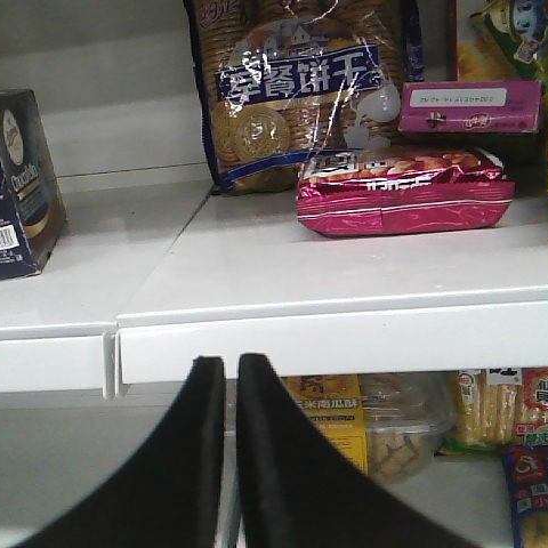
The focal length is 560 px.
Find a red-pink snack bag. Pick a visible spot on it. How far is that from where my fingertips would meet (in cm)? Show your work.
Where the fingertips would meet: at (229, 397), depth ≈ 12.0 cm
Red-pink snack bag: at (399, 188), depth ≈ 33.6 cm
Forward = object depth − fingertip depth = 33.6 − 12.0 = 21.6 cm
Right of the fingertips ≈ 10.1 cm
Down from the fingertips ≈ -7.1 cm
Straight-line distance = √(forward² + right² + down²) = √(21.6² + 10.1² + (-7.1)²) = 24.9 cm
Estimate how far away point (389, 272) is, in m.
0.298
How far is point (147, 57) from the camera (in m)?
0.591
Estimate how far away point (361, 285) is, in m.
0.286
